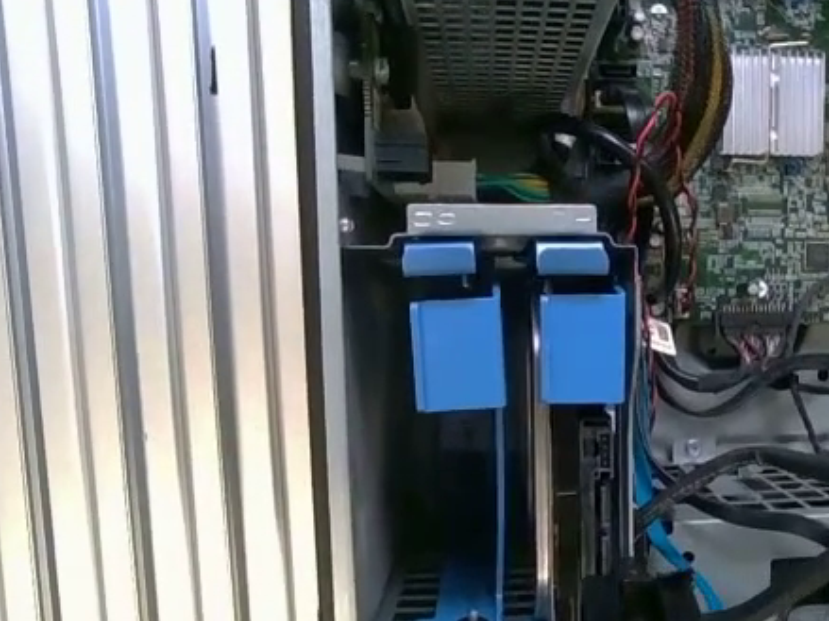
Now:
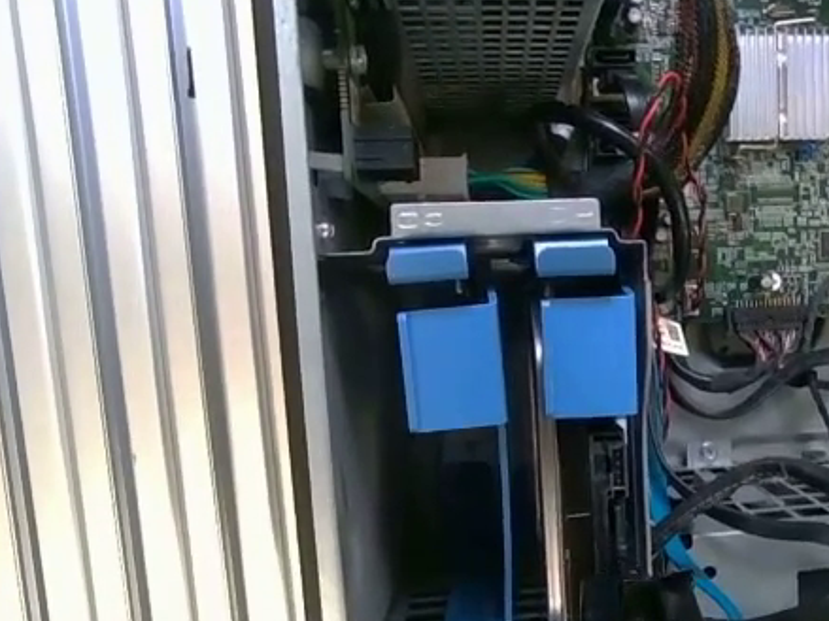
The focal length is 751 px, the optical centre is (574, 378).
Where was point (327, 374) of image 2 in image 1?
[345, 355]
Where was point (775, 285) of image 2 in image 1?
[761, 292]
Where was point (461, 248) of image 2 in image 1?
[470, 245]
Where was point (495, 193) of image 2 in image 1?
[501, 196]
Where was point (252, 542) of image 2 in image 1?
[255, 519]
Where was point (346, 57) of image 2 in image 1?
[371, 68]
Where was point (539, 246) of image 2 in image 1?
[540, 246]
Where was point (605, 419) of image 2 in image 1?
[594, 406]
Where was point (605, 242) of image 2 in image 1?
[600, 245]
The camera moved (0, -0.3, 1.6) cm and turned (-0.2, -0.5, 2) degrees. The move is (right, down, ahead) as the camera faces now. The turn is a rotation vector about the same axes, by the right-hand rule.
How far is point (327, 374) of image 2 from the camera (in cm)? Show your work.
Match in image 1: (345, 355)
Lens distortion: small
With the camera's turn undone = (345, 355) rotated by (0.2, 0.5, -2) degrees = (351, 360)
Parallax in x = 351 − 327 = 24 px
Pixels from centre = 351 − 574 = -223 px
Depth = (focal length × move right − pixels from centre × move ahead) / parallax = (751 × 0 − (-223) × 1.6) / 24 = (0 − (-356.8)) / 24 = 356.8 / 24 = 14.9 cm
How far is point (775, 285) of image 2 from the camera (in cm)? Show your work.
Match in image 1: (761, 292)
Lens distortion: small
With the camera's turn undone = (761, 292) rotated by (0.2, 0.5, -2) degrees = (765, 283)
Parallax in x = 765 − 775 = -10 px
Pixels from centre = 765 − 574 = 191 px
Depth = (focal length × move right − pixels from centre × move ahead) / parallax = (751 × 0 − 191 × 1.6) / (-10) = (0 − 305.6) / (-10) = -305.6 / (-10) = 30.6 cm
